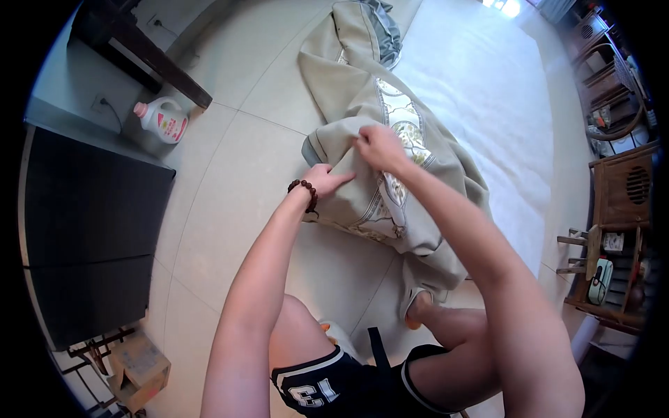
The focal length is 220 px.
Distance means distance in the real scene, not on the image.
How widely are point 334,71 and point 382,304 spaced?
2.767 ft

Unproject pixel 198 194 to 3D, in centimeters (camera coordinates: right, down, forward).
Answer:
(-58.0, -4.0, 73.9)

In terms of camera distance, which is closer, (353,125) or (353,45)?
(353,125)

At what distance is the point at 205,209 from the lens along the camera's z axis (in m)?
0.742

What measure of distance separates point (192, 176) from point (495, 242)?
0.988m

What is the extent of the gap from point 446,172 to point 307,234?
0.469m

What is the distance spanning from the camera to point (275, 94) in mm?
759

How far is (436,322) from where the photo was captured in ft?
1.439

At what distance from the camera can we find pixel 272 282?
29.2 centimetres

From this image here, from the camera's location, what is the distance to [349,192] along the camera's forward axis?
462mm

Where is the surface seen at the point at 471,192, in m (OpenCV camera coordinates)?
(0.355, -0.032, 0.499)

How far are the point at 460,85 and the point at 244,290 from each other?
3.236 feet

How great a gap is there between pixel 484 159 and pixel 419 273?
1.619ft

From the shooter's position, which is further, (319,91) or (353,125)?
(319,91)

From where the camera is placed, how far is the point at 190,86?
1.981ft

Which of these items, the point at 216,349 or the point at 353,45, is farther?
the point at 353,45

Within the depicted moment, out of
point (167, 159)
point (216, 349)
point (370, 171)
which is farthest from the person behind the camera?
point (167, 159)

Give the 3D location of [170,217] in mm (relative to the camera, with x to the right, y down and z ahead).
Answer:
(-764, 60, 739)

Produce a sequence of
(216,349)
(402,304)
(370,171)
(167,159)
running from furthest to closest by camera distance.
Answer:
(167,159)
(402,304)
(370,171)
(216,349)

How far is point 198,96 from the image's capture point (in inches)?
26.31

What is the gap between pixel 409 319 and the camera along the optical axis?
0.607 meters

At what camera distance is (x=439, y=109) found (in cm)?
68.3

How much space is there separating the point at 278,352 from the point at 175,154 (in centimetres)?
91.2
